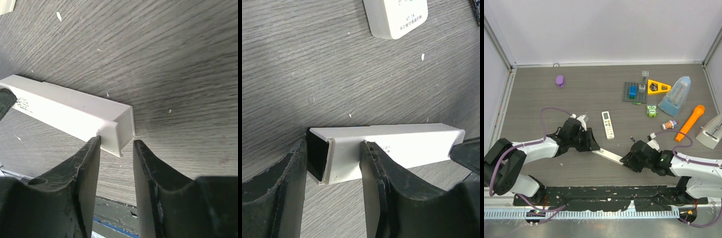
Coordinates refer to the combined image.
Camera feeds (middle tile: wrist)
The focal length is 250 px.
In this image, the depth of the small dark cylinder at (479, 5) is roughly 22 centimeters.
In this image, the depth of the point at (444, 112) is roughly 25 centimeters.
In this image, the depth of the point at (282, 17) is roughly 12 centimeters.
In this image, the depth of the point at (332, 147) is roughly 14 centimeters.
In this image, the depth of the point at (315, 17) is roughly 13 centimeters.
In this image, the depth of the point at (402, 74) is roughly 19 centimeters.
